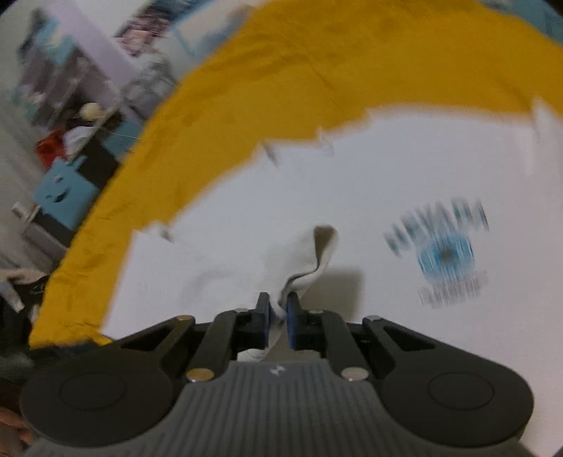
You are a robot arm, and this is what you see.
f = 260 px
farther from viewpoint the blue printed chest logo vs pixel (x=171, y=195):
pixel (x=171, y=195)
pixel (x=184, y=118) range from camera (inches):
31.5
